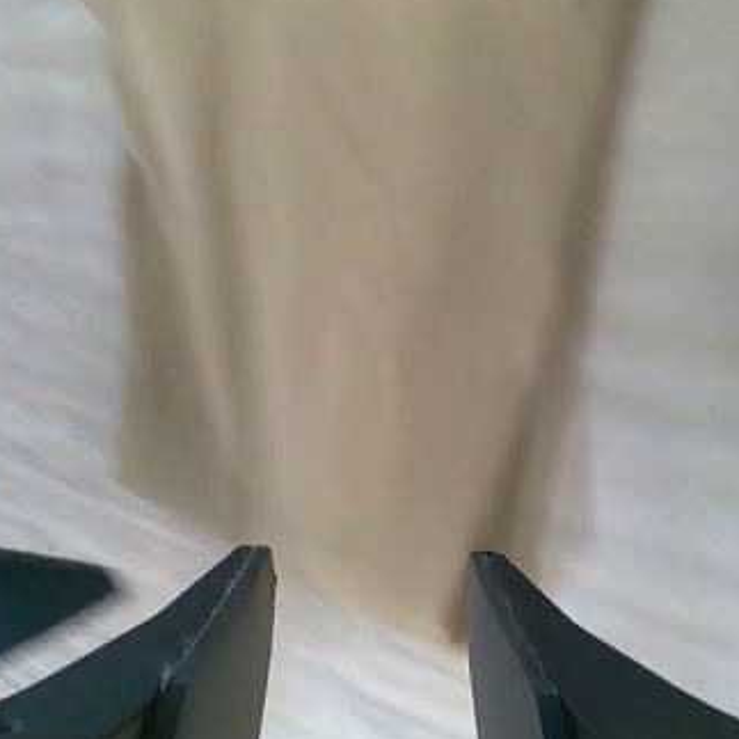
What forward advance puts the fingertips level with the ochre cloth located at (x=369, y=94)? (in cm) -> Roughly 14.2 centimetres ahead of the tips.
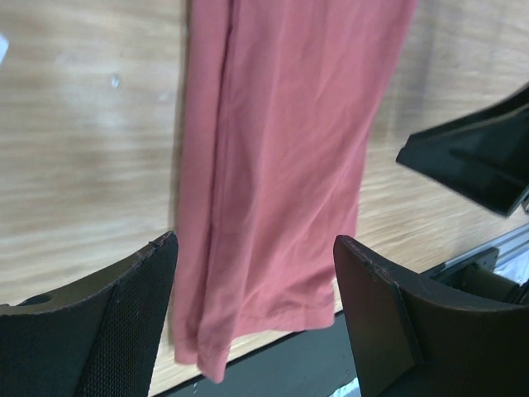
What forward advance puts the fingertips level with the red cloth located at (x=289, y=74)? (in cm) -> Roughly 12.0 centimetres ahead of the tips.
